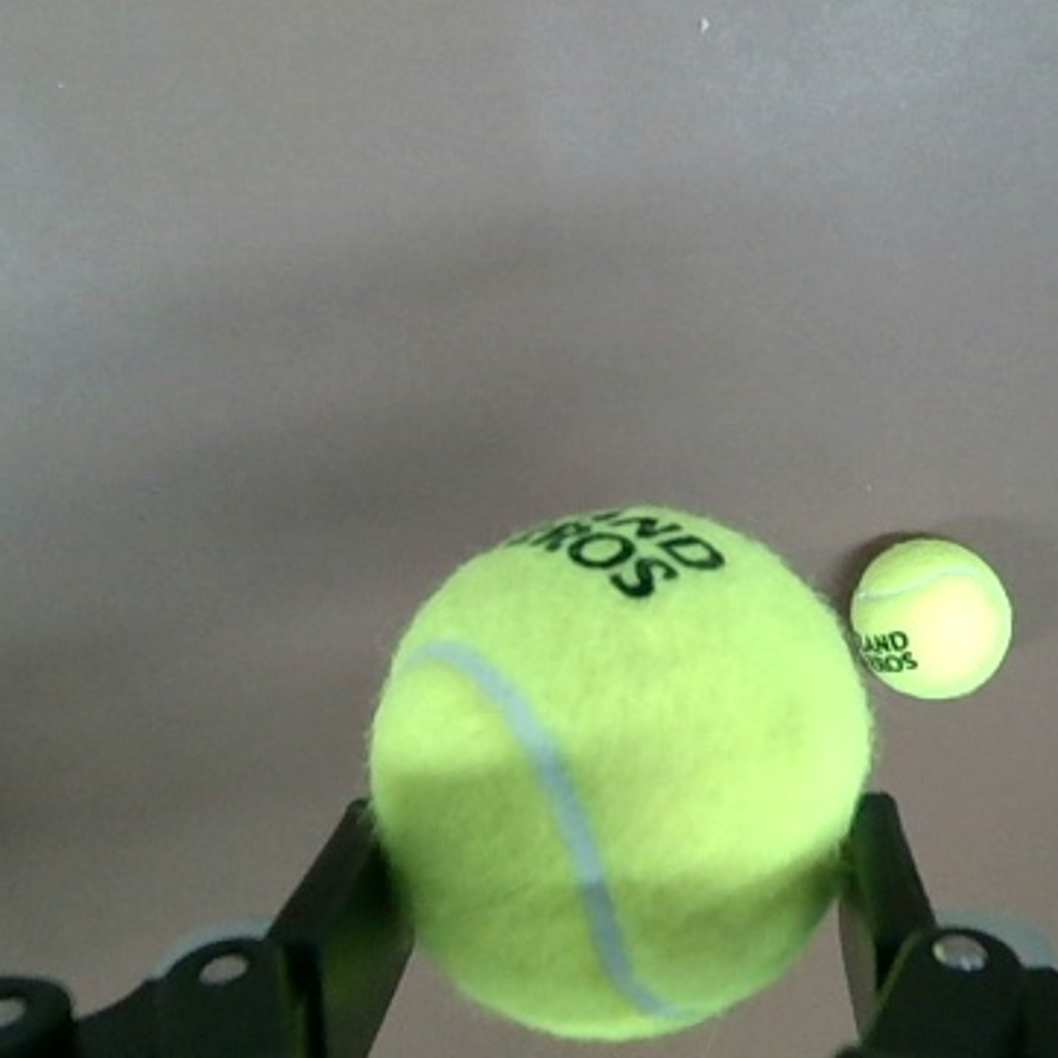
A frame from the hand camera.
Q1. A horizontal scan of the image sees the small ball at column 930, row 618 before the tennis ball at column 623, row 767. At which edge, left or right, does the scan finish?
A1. left

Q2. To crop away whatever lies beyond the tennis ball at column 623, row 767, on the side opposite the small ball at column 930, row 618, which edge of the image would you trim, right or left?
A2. left

